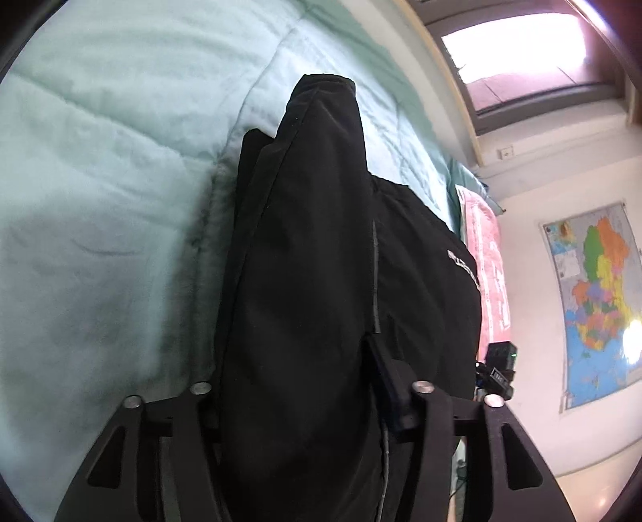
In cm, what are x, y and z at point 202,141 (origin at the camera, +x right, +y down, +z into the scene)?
(-6.4, -7.3, 11.3)

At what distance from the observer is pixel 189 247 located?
10.7 cm

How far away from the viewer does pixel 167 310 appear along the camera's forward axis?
0.094 meters

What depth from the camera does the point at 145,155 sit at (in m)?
0.086

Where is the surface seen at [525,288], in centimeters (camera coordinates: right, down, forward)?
(93.0, 6.9, 82.0)

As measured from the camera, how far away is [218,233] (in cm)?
12.0

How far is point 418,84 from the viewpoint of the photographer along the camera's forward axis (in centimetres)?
54.1

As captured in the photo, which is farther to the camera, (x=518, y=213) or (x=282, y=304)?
(x=518, y=213)

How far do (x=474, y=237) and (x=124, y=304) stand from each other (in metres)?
0.900

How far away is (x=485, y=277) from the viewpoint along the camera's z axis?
2.285 feet

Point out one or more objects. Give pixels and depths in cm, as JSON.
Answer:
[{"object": "black garment", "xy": [304, 281], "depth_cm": 9.4}]

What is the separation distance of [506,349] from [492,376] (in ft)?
0.298

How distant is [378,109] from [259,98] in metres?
0.364

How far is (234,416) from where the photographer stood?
0.066 m

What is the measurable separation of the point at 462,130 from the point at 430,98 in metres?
0.210

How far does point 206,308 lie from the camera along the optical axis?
0.110 metres

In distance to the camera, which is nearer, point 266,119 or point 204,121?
point 204,121

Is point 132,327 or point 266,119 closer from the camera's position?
point 132,327
